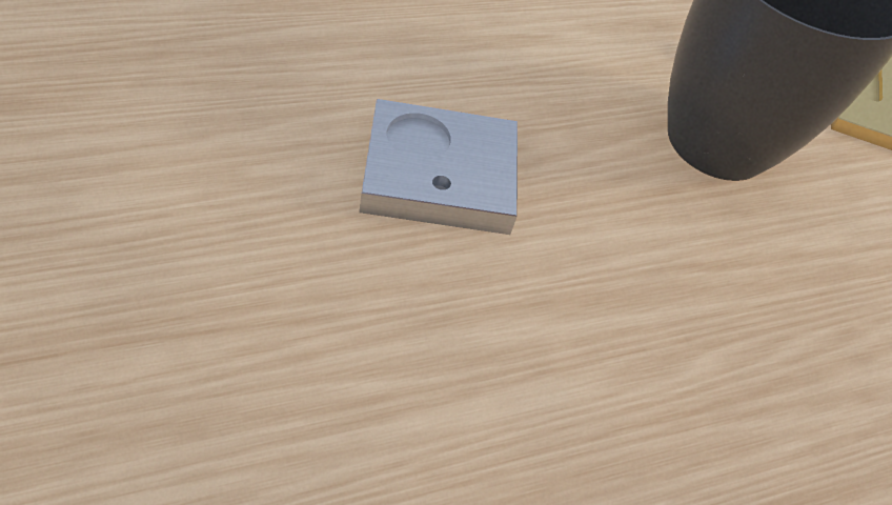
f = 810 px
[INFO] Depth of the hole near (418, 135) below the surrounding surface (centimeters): 0.3 cm
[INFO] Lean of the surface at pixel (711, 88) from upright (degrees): 8 deg
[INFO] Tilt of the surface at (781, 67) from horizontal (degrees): 88 deg
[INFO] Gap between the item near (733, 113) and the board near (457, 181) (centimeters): 8.0 cm
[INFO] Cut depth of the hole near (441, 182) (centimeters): 0.7 cm
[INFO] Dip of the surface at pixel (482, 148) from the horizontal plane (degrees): 0 deg
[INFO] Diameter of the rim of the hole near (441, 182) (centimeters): 0.9 cm
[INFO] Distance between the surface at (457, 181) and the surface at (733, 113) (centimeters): 13.2 cm
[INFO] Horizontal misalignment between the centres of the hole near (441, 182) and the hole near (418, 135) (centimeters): 3.0 cm
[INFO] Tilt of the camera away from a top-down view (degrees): 38 deg
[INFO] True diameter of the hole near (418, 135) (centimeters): 3.1 cm
